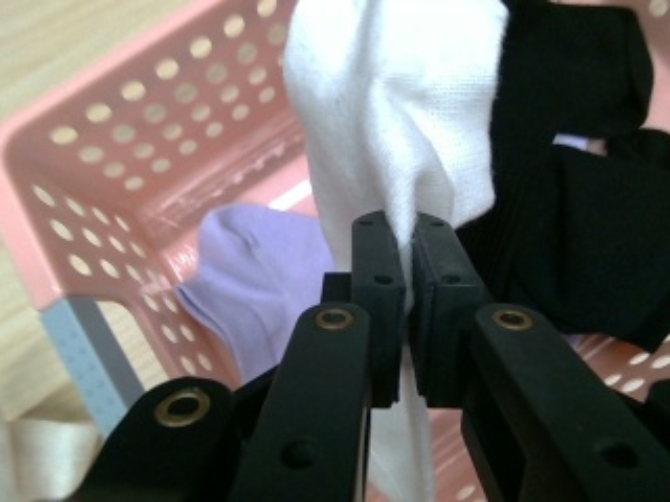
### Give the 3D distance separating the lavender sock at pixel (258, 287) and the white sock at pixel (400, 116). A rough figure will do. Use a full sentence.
Going straight from the lavender sock at pixel (258, 287) to the white sock at pixel (400, 116) covers 13 centimeters.

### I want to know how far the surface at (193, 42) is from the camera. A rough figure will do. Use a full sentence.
In camera coordinates, the surface at (193, 42) has a depth of 17 centimeters.

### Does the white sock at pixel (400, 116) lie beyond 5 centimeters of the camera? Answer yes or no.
yes

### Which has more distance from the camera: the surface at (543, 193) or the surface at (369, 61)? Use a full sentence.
Of the surface at (369, 61) and the surface at (543, 193), the camera is farther from the surface at (543, 193).

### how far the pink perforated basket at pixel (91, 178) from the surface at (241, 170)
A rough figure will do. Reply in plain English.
Straight-line distance, the pink perforated basket at pixel (91, 178) to the surface at (241, 170): 7 centimeters.

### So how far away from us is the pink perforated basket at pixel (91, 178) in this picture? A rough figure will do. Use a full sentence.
Seen from the camera, the pink perforated basket at pixel (91, 178) lies at a depth of 20 centimeters.

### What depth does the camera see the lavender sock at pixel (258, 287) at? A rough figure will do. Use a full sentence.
The lavender sock at pixel (258, 287) appears at a camera distance of 22 centimeters.

